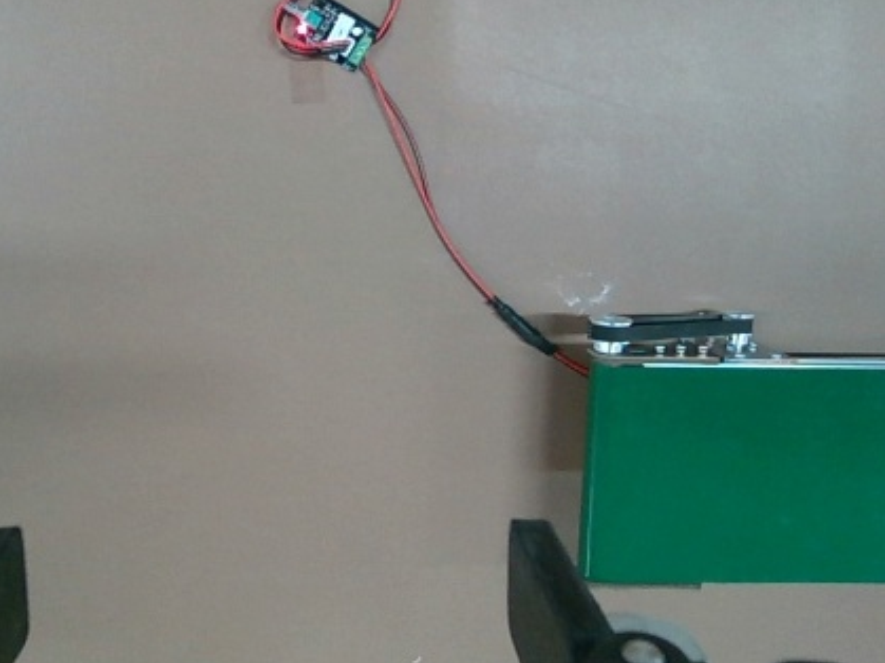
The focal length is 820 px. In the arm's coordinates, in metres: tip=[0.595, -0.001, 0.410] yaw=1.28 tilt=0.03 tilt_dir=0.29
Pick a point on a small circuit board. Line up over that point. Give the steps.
Small circuit board: pixel (328, 24)
Going straight down, the gripper lands at: (298, 252)
Offset right in the image ≈ 0.024 m
Offset up in the image ≈ 0.156 m
Image right, in the arm's axes = (cos(yaw), sin(yaw)) = (cos(1.28), sin(1.28)) = (0.287, 0.958)
Image up, in the arm's axes = (-sin(yaw), cos(yaw)) = (-0.958, 0.287)
Move = offset right * image right + offset up * image up = 0.024 * (0.287, 0.958) + 0.156 * (-0.958, 0.287) = (-0.143, 0.068) m
New position = tip + move = (0.595, -0.001) + (-0.143, 0.068) = (0.452, 0.067) m
Length of the move = sqrt((-0.143)^2 + 0.068^2) = 0.158 m
Lined up before moving (within 0.02 m)? 0.158 >= 0.02, so no
